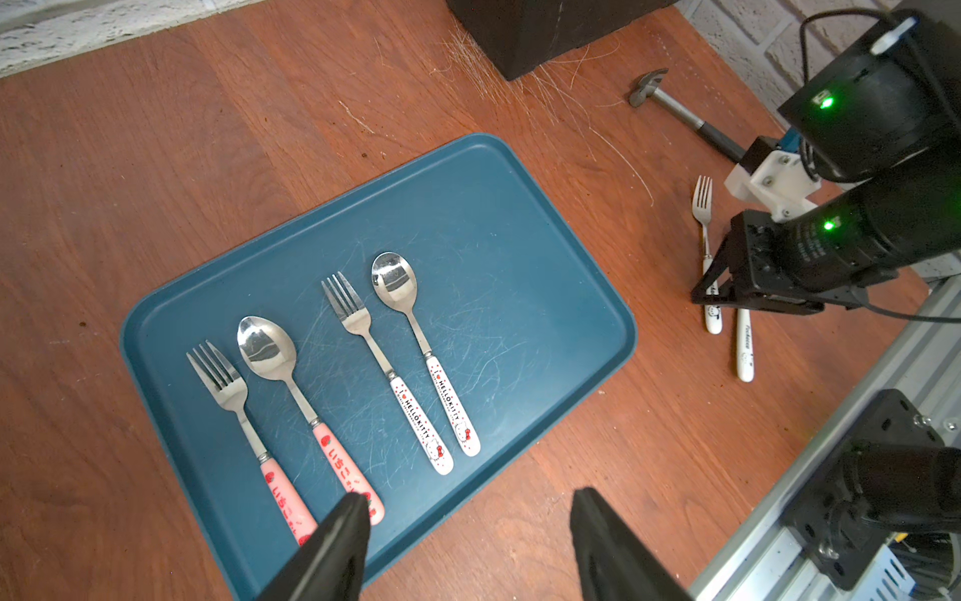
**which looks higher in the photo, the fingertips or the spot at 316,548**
The fingertips are higher in the photo.

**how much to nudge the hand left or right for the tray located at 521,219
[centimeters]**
Best guess: 4.9 cm right.

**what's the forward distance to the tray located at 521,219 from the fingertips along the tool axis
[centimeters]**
Close to 28.9 cm.

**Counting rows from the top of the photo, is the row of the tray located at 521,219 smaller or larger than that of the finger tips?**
The row number is smaller for the tray located at 521,219.

